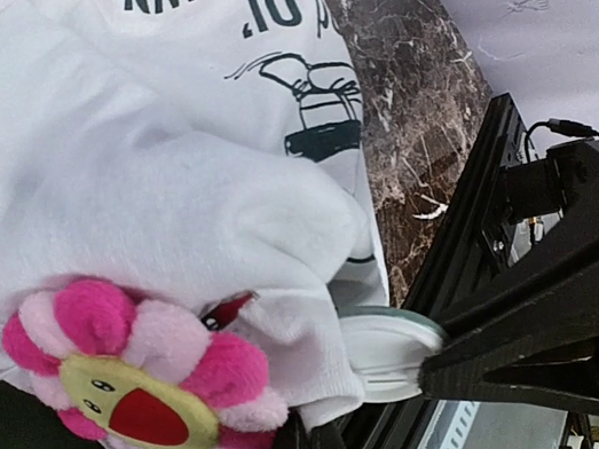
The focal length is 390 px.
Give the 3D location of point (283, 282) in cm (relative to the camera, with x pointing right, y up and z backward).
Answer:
(-0.3, -1.2, -8.2)

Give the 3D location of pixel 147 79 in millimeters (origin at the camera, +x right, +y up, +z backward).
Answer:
(-64, 61, -149)

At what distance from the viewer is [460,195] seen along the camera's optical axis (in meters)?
0.36

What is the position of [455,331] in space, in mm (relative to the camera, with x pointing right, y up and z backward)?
(40, -28, -94)

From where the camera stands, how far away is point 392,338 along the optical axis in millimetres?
91

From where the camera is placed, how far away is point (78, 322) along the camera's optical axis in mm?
70

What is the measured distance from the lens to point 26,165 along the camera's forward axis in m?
0.09

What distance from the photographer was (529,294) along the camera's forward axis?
0.291 feet

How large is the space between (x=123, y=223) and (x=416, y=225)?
254mm

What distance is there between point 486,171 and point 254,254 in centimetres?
38.8

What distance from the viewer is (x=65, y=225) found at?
0.08m

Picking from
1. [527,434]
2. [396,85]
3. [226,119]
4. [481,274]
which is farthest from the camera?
[527,434]

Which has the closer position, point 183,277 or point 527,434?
point 183,277

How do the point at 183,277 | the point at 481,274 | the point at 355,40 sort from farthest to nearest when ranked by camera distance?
the point at 481,274, the point at 355,40, the point at 183,277

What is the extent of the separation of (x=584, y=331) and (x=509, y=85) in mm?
576

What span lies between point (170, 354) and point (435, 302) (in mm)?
261

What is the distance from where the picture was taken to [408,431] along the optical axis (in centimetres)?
25.4

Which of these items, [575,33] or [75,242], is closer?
[75,242]

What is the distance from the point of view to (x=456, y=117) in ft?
1.26

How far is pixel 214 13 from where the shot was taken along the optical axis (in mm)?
160

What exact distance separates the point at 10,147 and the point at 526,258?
14.7cm

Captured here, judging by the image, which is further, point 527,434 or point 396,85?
point 527,434

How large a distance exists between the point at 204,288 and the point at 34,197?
5.3 cm
